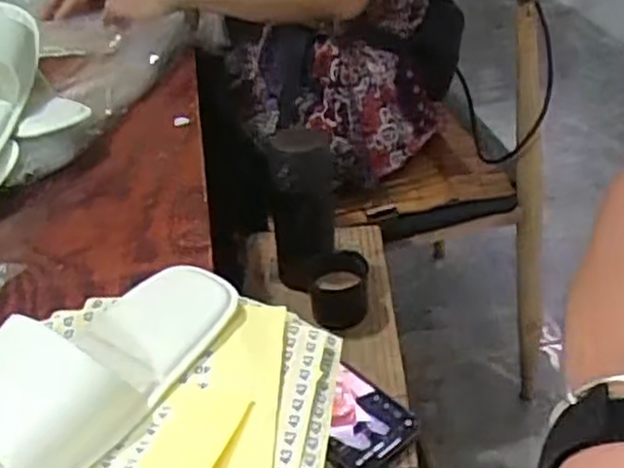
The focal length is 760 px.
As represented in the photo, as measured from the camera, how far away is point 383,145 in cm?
102.9

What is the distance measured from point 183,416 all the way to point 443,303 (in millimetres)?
1123

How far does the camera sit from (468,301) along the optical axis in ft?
5.007

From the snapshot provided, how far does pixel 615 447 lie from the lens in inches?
10.44

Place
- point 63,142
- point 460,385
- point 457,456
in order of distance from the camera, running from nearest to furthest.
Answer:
point 63,142 → point 457,456 → point 460,385

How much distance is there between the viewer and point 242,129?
1058mm

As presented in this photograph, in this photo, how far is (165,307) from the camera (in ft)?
1.729

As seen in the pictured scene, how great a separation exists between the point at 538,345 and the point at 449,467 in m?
0.248

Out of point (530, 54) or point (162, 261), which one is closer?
point (162, 261)

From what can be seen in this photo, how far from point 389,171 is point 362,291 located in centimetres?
28.8

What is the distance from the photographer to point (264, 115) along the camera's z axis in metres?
1.067

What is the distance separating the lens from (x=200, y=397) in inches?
18.61

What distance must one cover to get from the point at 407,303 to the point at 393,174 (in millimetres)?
535

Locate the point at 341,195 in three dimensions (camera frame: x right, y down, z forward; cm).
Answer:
(3.9, -5.3, 102.5)

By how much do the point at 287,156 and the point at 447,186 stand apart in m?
0.401

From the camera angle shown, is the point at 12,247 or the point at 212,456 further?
the point at 12,247

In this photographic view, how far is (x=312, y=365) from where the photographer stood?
50.3cm

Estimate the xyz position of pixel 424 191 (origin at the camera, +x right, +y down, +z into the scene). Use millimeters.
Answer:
(157, -60, 1058)

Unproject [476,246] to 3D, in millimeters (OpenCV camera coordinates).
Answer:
(334, 26, 1544)

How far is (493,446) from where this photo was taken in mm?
1223

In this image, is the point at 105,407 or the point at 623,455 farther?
the point at 105,407

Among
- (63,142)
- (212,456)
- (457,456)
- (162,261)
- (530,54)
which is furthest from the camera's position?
(457,456)

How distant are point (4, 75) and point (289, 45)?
16.83 inches
